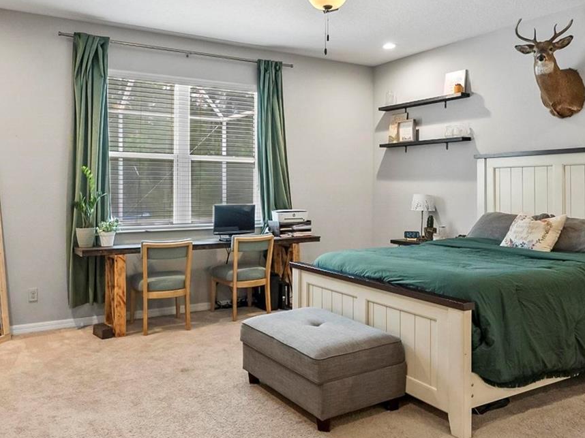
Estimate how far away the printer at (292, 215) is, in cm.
530.0
